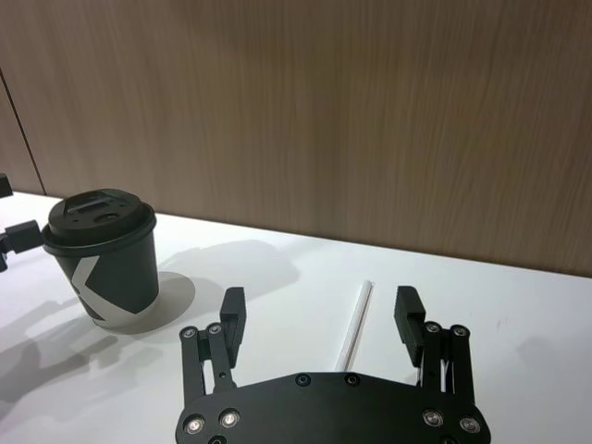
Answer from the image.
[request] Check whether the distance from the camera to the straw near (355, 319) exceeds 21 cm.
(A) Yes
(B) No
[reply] (A) Yes
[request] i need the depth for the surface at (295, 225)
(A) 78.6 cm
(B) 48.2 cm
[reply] (B) 48.2 cm
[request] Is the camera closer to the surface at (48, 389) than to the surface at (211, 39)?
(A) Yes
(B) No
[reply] (A) Yes
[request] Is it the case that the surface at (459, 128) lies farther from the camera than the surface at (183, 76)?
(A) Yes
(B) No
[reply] (B) No
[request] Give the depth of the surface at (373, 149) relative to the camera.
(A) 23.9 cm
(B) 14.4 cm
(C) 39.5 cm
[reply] (C) 39.5 cm
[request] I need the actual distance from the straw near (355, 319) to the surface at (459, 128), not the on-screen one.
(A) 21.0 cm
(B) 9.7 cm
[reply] (A) 21.0 cm
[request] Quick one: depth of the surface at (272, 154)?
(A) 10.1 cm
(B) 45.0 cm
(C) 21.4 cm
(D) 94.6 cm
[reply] (B) 45.0 cm
